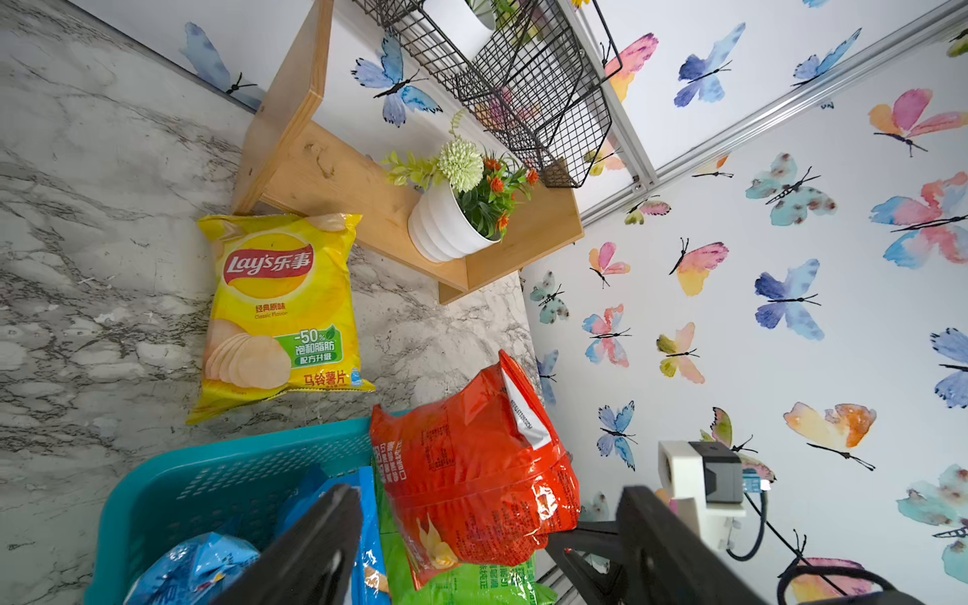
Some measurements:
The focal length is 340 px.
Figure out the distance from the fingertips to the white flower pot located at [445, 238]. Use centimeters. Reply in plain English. Straight-line range from the fingertips to the white flower pot located at [445, 238]: 44 centimeters.
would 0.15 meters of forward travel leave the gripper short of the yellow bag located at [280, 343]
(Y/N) Y.
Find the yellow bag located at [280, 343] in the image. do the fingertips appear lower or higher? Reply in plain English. The fingertips are lower in the image.
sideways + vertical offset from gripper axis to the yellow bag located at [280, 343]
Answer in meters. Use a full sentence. In gripper coordinates, pointing the fingers straight at the yellow bag located at [280, 343] calls for a shift of 0.20 meters left and 0.09 meters down.
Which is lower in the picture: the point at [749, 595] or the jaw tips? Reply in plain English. The point at [749, 595] is lower in the picture.
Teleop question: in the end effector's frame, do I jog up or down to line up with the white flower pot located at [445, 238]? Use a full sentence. In the gripper frame, the vertical direction toward the white flower pot located at [445, 238] is down.
